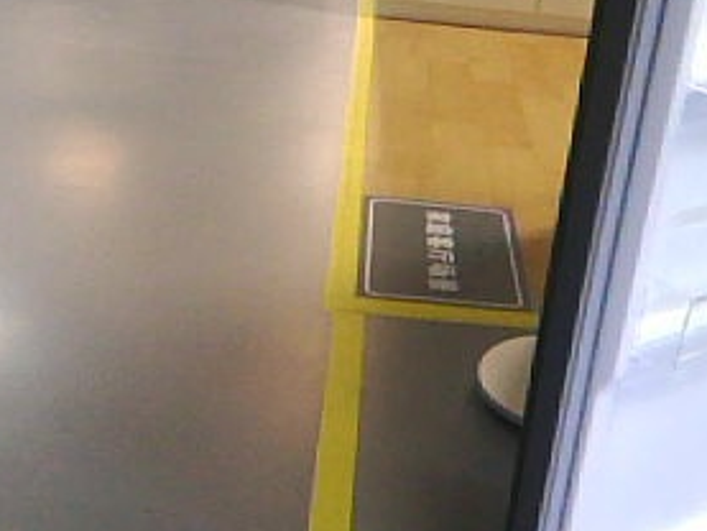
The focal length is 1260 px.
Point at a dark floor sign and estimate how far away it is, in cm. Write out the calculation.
Position in the image: (435, 254)
Endpoints: (362, 245), (517, 259)
Apparent size = √((517 - 362)² + (259 - 245)²) = 156 px
Actual size ≈ 29.0 cm
Depth = focal length · actual size / apparent size = 1260 · 29.0 / 156 = 234.2 cm
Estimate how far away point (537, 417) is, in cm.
126.5
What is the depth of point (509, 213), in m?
2.541
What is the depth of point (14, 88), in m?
2.951
